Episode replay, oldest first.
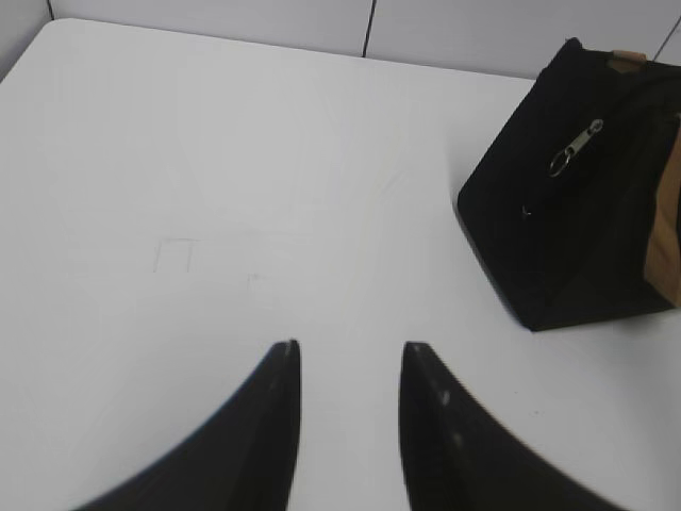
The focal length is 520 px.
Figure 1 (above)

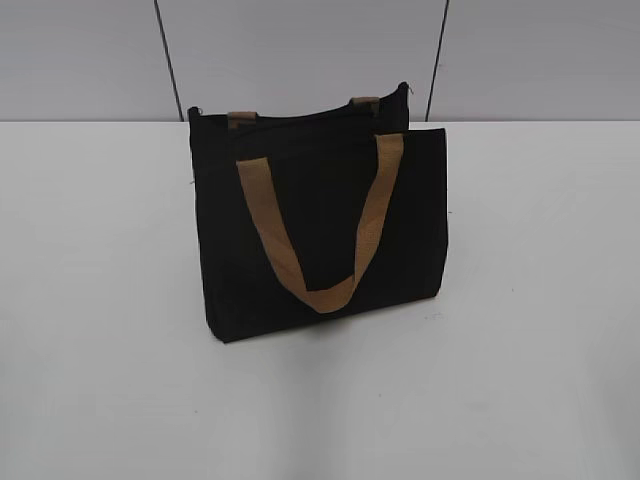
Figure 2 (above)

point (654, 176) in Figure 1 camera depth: 32 cm.
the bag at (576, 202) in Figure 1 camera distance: 35 cm.
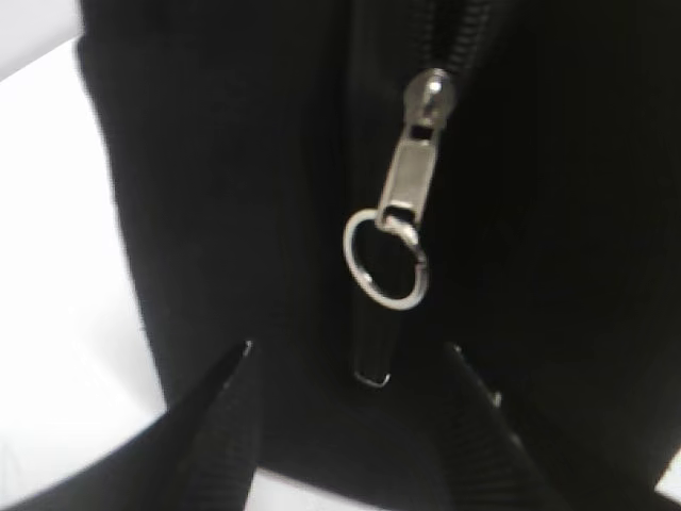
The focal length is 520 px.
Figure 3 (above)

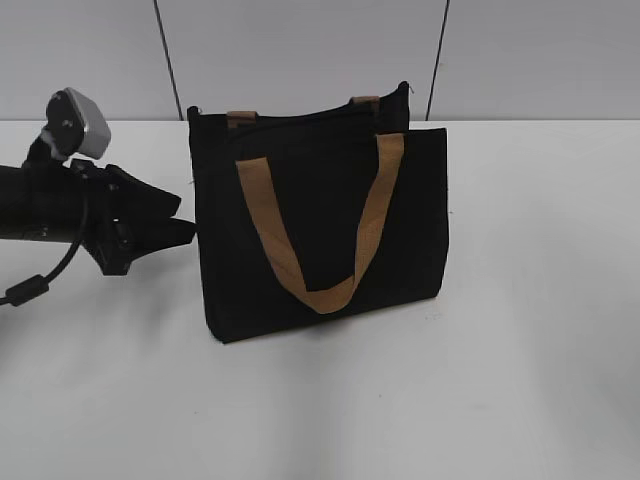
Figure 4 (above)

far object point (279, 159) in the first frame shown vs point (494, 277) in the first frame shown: Point (279, 159) in the first frame shown.
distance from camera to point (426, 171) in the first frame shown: 55 cm.
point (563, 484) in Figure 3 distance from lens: 7 cm.
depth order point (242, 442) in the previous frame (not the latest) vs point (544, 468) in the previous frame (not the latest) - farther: Point (242, 442) in the previous frame (not the latest).
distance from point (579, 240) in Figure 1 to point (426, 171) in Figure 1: 21 cm.
